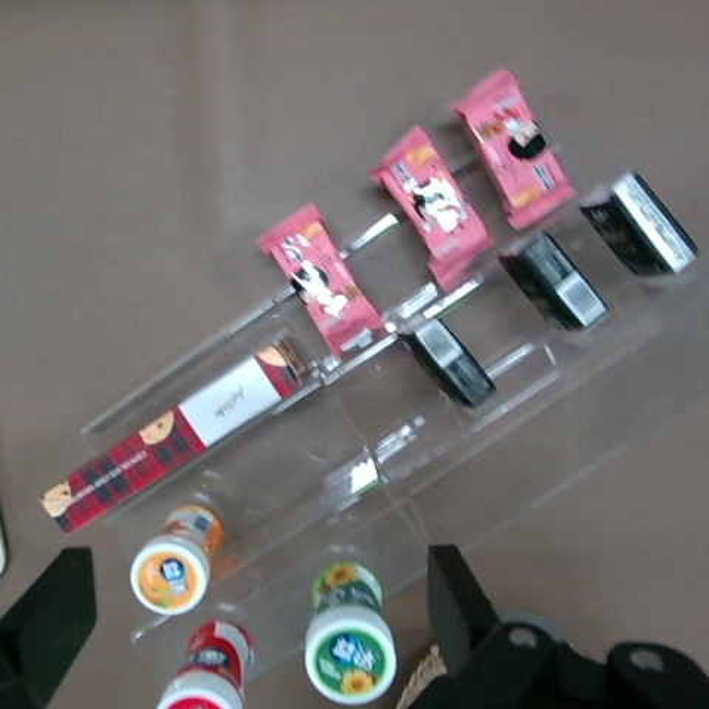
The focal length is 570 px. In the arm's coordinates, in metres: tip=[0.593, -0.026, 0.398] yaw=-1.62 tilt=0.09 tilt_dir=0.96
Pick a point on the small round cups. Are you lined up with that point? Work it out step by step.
Small round cups: pixel (170, 567)
Where the gripper would land: (325, 376)
Error right in the image: about -0.105 m
Error up in the image: about -0.115 m
Image right, in the arm's axes = (cos(yaw), sin(yaw)) = (cos(-1.62), sin(-1.62)) = (-0.049, -0.999)
Image up, in the arm's axes = (-sin(yaw), cos(yaw)) = (0.999, -0.049)
Move = error right * image right + error up * image up = -0.105 * (-0.049, -0.999) + (-0.115) * (0.999, -0.049) = (-0.110, 0.111) m
Goal = tip + move = (0.593, -0.026) + (-0.110, 0.111) = (0.483, 0.085) m
Length of the move = sqrt((-0.110)^2 + 0.111^2) = 0.156 m
Lined up (within 0.02 m)? 0.156 >= 0.02, so no
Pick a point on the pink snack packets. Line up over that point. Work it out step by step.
Pink snack packets: pixel (414, 200)
Where the gripper would land: (325, 376)
Error right in the image: about 0.080 m
Error up in the image: about 0.154 m
Image right, in the arm's axes = (cos(yaw), sin(yaw)) = (cos(-1.62), sin(-1.62)) = (-0.049, -0.999)
Image up, in the arm's axes = (-sin(yaw), cos(yaw)) = (0.999, -0.049)
Move = error right * image right + error up * image up = 0.080 * (-0.049, -0.999) + 0.154 * (0.999, -0.049) = (0.150, -0.087) m
Goal = tip + move = (0.593, -0.026) + (0.150, -0.087) = (0.743, -0.113) m
Length of the move = sqrt(0.150^2 + (-0.087)^2) = 0.173 m
Lined up already (within 0.02 m)? 0.173 >= 0.02, so no
